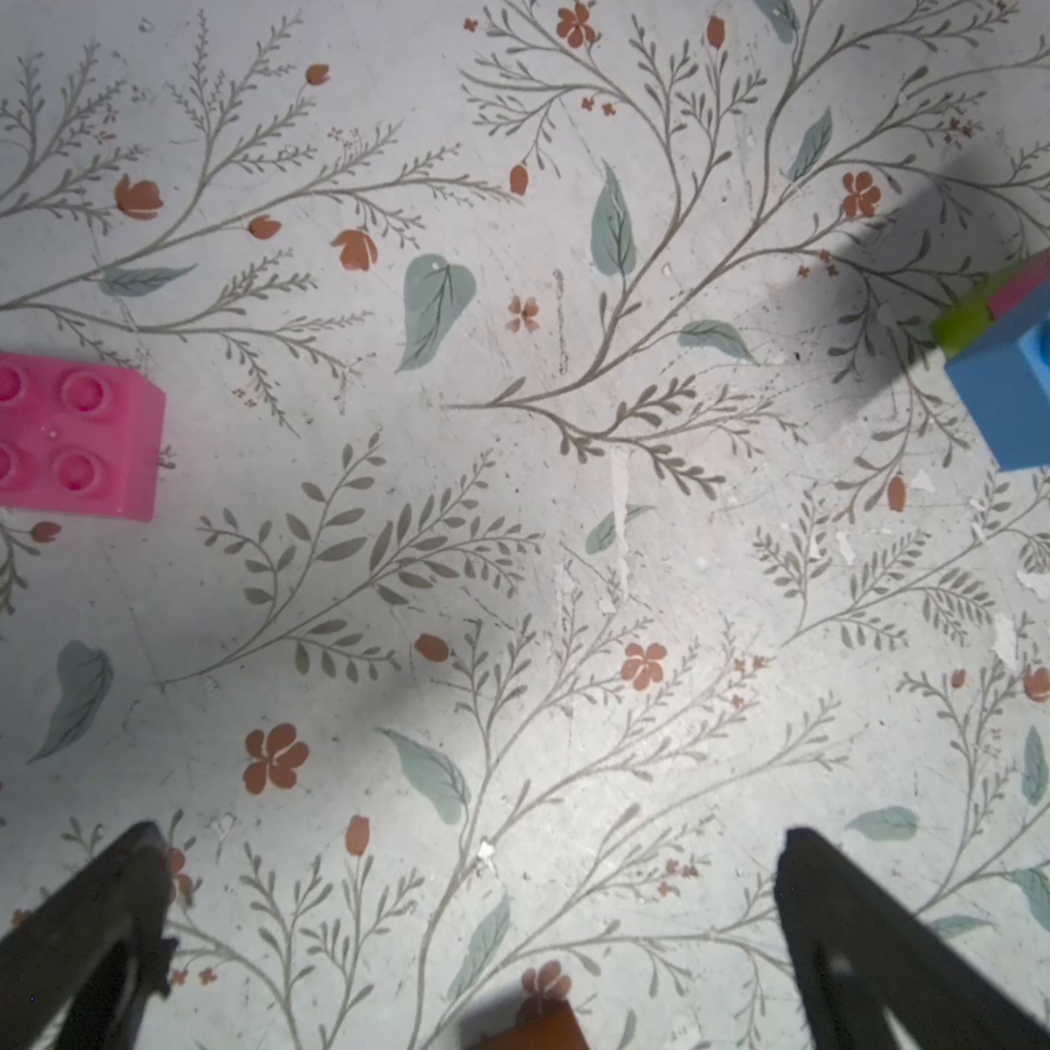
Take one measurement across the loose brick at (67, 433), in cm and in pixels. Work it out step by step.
Actual size ≈ 3.1 cm
Edges: (57, 513), (76, 362)
Size in pixels = √((76 − 57)² + (513 − 362)²) = 152 px
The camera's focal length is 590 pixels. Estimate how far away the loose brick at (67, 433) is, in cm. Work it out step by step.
Distance from the camera = focal length × actual size ÷ size in pixels = 590 × 3.1 ÷ 152 = 12.0 cm
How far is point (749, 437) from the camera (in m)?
0.184
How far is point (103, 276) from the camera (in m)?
0.151
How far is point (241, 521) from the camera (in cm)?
15.4
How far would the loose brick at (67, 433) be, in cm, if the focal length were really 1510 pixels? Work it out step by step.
Distance from the camera = focal length × actual size ÷ size in pixels = 1510 × 3.1 ÷ 152 = 30.8 cm
